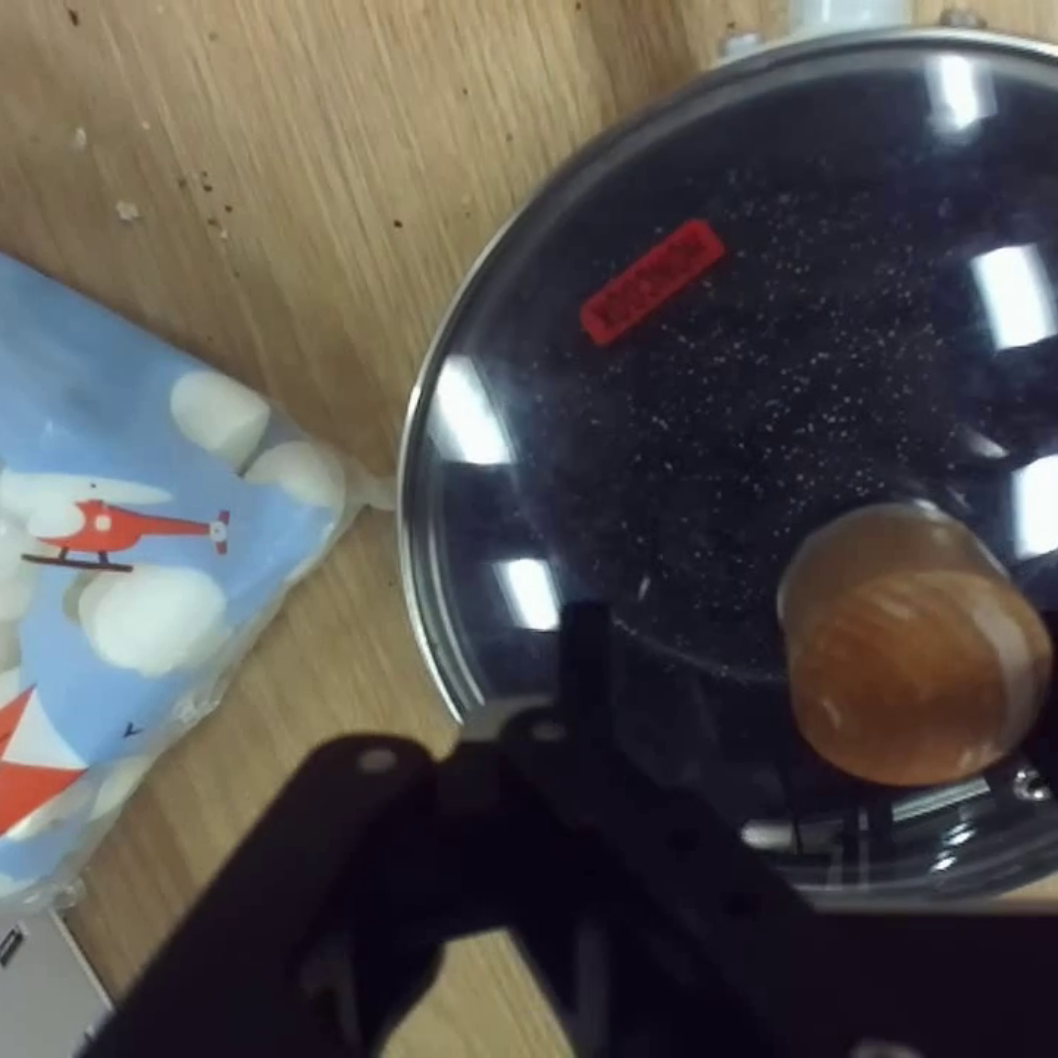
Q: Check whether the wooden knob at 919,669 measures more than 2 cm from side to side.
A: Yes
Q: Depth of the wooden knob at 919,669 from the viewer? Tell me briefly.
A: 14.0 cm.
